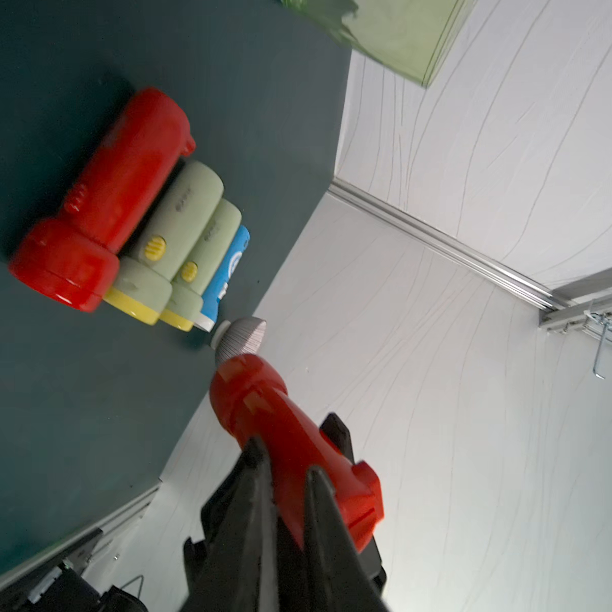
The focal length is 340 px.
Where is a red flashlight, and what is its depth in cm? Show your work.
Location: (66, 262)
Edges: (46, 295), (168, 97)
Span in the image = √((168 - 46)² + (295 - 97)²) = 233 px
Actual span ≈ 11.9 cm
Depth = focal length × actual span / span in the image = 340 × 11.9 / 233 = 17.4 cm
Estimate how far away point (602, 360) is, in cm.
73.8
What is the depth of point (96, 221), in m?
0.18
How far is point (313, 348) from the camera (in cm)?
76.0
